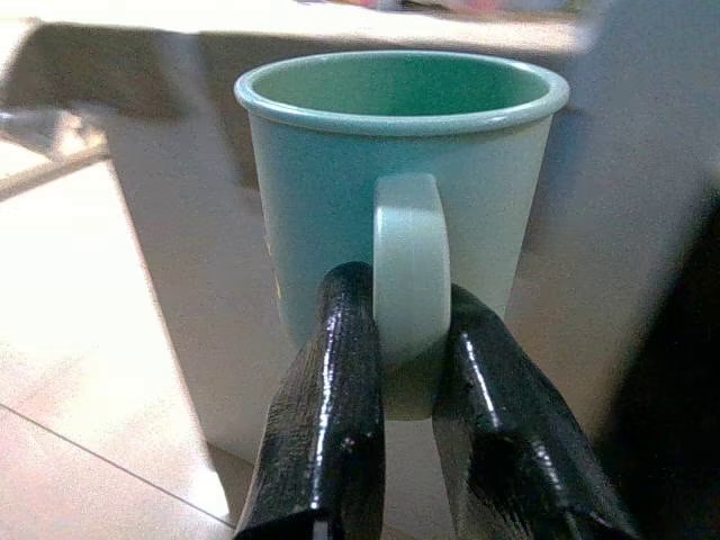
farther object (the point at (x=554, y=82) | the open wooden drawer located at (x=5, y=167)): Not in this picture
distant one of the point at (x=296, y=123), the point at (x=39, y=399): The point at (x=39, y=399)
green mug position in the image: (x=399, y=191)
